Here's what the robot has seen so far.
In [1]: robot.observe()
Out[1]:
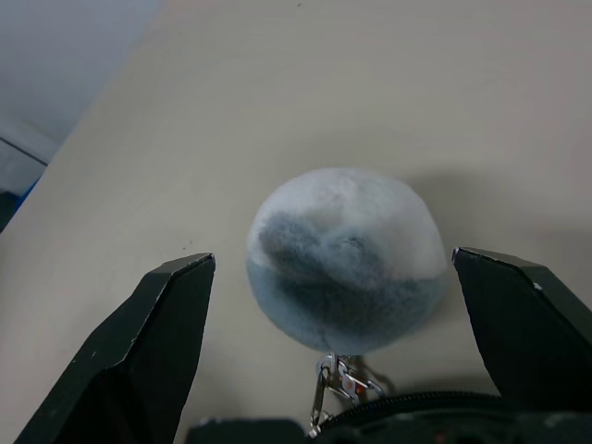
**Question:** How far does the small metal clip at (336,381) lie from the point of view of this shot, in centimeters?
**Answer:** About 14.4cm.

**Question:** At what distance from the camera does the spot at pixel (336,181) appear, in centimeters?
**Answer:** About 11.5cm.

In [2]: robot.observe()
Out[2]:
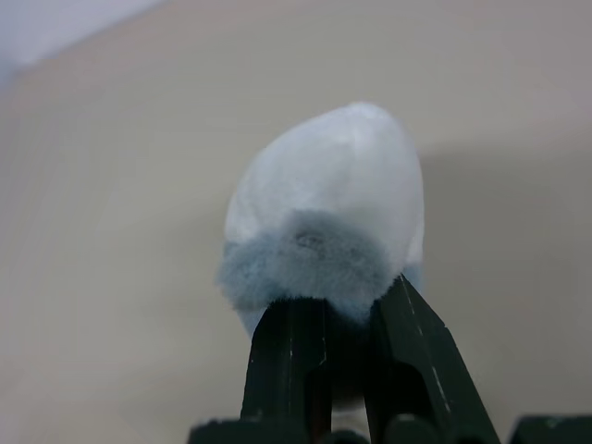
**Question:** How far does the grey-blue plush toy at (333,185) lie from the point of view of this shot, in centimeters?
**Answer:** About 7.0cm.

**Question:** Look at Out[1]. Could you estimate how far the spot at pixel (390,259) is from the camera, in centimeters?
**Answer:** About 10.2cm.

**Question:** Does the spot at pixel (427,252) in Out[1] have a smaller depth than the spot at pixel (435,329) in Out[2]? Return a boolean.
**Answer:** False

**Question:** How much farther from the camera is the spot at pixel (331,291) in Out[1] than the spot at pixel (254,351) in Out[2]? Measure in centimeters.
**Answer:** 4.5cm.

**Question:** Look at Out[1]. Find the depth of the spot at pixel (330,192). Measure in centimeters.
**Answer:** About 11.2cm.

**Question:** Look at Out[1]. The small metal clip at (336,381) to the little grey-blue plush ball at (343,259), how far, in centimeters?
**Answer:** About 6.8cm.

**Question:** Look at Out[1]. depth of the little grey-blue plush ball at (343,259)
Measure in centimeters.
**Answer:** About 10.2cm.

